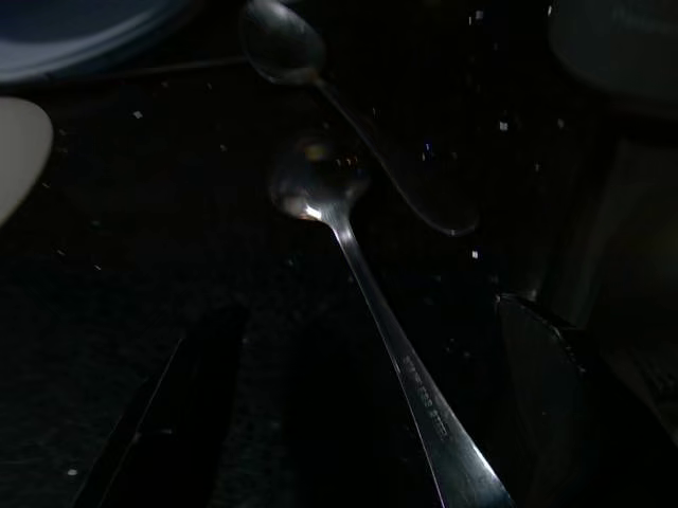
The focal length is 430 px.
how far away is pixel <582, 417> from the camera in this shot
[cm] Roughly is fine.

Roughly 7 cm from the viewpoint.

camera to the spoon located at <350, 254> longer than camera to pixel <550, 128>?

Nope

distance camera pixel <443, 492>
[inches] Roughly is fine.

Close to 4 in.

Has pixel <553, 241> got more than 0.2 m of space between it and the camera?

Nope

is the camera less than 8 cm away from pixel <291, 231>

Nope

